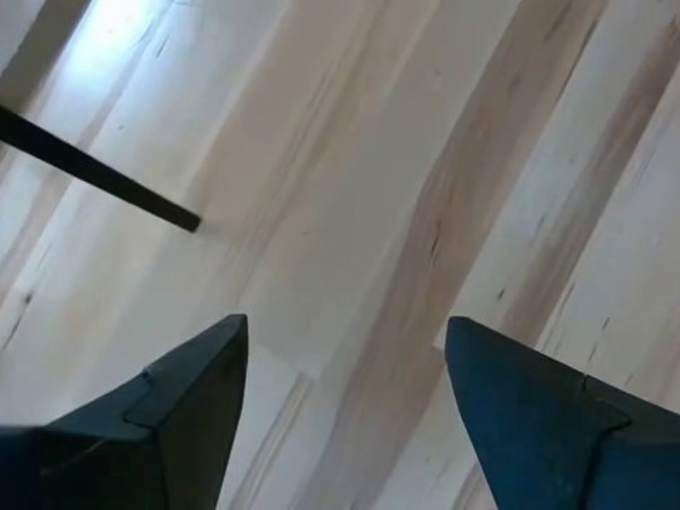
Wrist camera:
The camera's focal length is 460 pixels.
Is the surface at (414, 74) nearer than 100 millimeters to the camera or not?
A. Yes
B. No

B

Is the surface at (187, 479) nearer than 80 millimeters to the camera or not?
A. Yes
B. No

A

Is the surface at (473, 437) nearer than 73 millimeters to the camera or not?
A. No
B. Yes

A

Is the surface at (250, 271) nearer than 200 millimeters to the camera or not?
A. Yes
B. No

B

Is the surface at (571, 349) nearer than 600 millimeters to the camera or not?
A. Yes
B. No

A

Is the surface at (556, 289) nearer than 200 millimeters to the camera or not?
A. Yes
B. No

B

